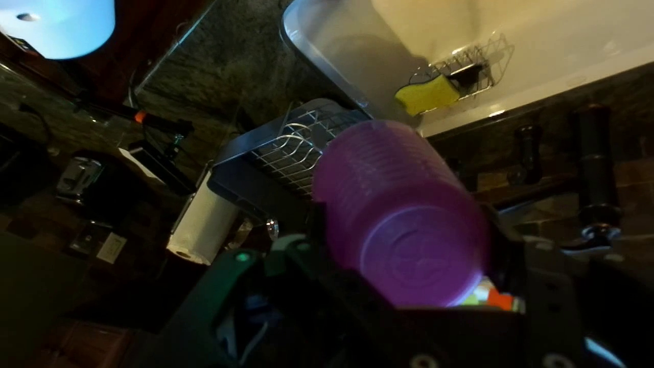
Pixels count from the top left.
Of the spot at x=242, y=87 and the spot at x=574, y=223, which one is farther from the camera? spot at x=242, y=87
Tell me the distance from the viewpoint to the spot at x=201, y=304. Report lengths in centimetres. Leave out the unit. 9.4
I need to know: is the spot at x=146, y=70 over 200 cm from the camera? No
